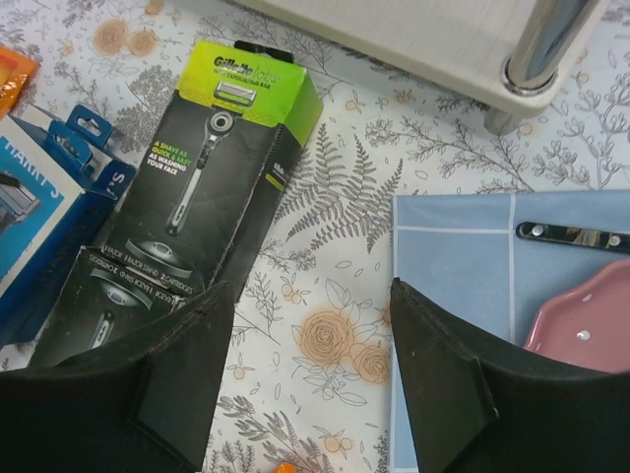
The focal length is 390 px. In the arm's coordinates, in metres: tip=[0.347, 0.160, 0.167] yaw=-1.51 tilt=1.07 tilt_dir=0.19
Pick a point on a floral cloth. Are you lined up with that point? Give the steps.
Floral cloth: pixel (305, 401)
Going straight down, the gripper lands at: (358, 302)
Offset right in the picture ~ -0.043 m
Offset up in the picture ~ -0.075 m
Picture right, in the arm's axes = (cos(yaw), sin(yaw)) = (cos(-1.51), sin(-1.51)) = (0.061, -0.998)
Picture up, in the arm's axes = (-sin(yaw), cos(yaw)) = (0.998, 0.061)
Move = offset right * picture right + offset up * picture up = -0.043 * (0.061, -0.998) + (-0.075) * (0.998, 0.061) = (-0.077, 0.038) m
Target = tip + move = (0.347, 0.160) + (-0.077, 0.038) = (0.270, 0.198) m
Distance to move = sqrt((-0.077)**2 + 0.038**2) = 0.086 m
Lined up (within 0.02 m)? 0.086 >= 0.02, so no
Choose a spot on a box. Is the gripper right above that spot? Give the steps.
Box: pixel (195, 216)
Going straight down, the gripper lands at: (358, 302)
Offset right in the picture ~ -0.111 m
Offset up in the picture ~ 0.060 m
Picture right, in the arm's axes = (cos(yaw), sin(yaw)) = (cos(-1.51), sin(-1.51)) = (0.061, -0.998)
Picture up, in the arm's axes = (-sin(yaw), cos(yaw)) = (0.998, 0.061)
Move = offset right * picture right + offset up * picture up = -0.111 * (0.061, -0.998) + 0.060 * (0.998, 0.061) = (0.053, 0.114) m
Target = tip + move = (0.347, 0.160) + (0.053, 0.114) = (0.400, 0.274) m
Distance to move = sqrt(0.053**2 + 0.114**2) = 0.126 m
Lined up (within 0.02 m)? 0.126 >= 0.02, so no
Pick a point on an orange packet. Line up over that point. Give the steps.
Orange packet: pixel (18, 68)
Going straight down, the gripper lands at: (358, 302)
Offset right in the picture ~ -0.353 m
Offset up in the picture ~ 0.242 m
Picture right, in the arm's axes = (cos(yaw), sin(yaw)) = (cos(-1.51), sin(-1.51)) = (0.061, -0.998)
Picture up, in the arm's axes = (-sin(yaw), cos(yaw)) = (0.998, 0.061)
Move = offset right * picture right + offset up * picture up = -0.353 * (0.061, -0.998) + 0.242 * (0.998, 0.061) = (0.220, 0.367) m
Target = tip + move = (0.347, 0.160) + (0.220, 0.367) = (0.567, 0.527) m
Distance to move = sqrt(0.220**2 + 0.367**2) = 0.428 m
Lined up to begin with (within 0.02 m)? 0.428 >= 0.02, so no
